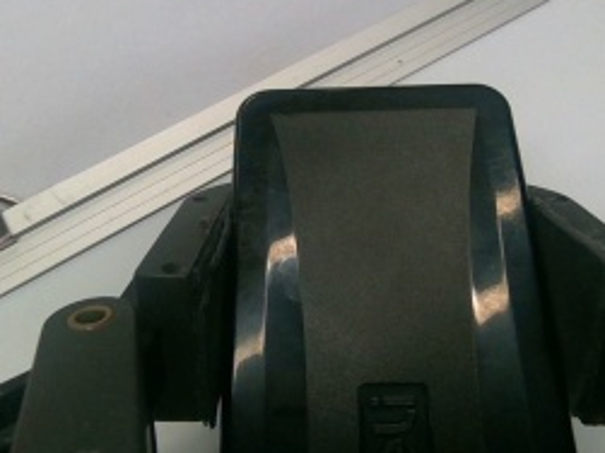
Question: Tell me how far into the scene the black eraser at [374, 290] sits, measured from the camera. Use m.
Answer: About 0.076 metres.

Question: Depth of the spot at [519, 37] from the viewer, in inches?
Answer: The camera is 5.4 inches from the spot at [519, 37].

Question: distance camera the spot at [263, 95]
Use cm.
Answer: The depth is 9.3 centimetres.

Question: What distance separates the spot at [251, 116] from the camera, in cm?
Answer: About 9.1 centimetres from the camera.

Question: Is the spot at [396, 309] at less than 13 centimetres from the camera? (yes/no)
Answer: Yes

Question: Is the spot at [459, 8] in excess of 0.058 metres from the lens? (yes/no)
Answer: Yes

